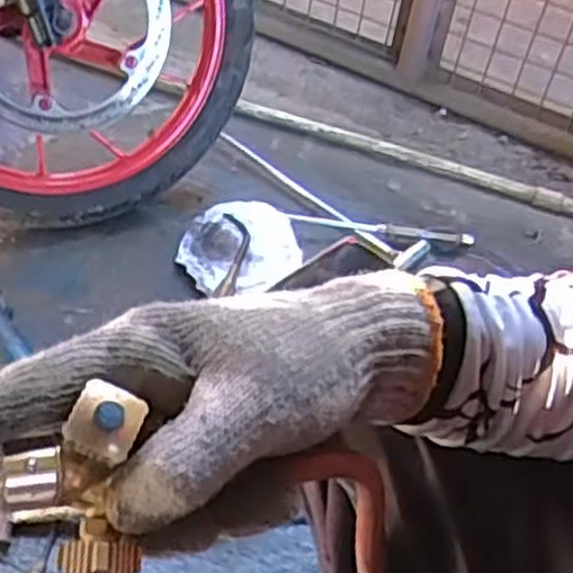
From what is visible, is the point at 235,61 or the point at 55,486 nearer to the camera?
the point at 55,486

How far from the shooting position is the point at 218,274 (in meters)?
1.126

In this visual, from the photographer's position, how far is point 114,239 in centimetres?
118.3

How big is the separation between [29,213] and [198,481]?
0.939 metres

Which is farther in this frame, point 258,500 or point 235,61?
point 235,61

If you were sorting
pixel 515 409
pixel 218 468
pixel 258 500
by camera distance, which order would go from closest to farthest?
pixel 218 468
pixel 258 500
pixel 515 409

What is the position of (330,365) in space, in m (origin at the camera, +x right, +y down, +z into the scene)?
(0.016, 0.028, 0.310)

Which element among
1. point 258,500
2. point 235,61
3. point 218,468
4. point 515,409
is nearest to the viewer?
point 218,468

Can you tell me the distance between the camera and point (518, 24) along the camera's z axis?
1410 millimetres

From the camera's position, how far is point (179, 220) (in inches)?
47.87

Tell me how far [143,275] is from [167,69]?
0.490m

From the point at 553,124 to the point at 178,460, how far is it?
1302mm

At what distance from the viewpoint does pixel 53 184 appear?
1.142 metres

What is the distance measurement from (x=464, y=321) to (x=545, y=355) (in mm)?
51

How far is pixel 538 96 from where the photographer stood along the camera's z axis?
142.3 cm

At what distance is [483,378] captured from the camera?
1.241ft

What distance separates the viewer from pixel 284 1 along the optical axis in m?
1.567

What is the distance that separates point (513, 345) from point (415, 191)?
946 millimetres

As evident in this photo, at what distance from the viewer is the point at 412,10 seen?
1.449m

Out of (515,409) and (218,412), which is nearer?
(218,412)

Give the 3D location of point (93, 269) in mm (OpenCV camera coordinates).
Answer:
(-266, -24, 1148)

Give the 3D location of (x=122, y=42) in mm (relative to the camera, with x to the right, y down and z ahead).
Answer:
(-312, -463, 1560)

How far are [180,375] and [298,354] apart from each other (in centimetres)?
4.3
